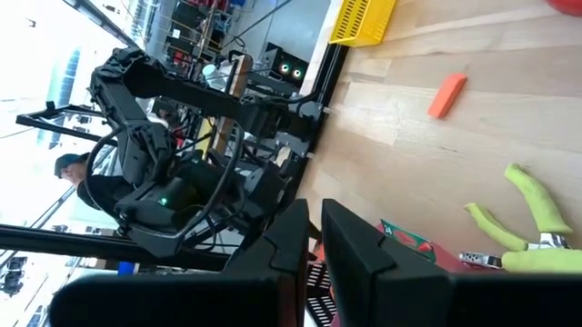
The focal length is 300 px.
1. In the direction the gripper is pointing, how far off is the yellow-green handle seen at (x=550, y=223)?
107mm
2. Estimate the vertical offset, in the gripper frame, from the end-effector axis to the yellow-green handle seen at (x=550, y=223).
Down by 73mm
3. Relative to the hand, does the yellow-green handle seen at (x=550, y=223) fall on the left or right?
Right
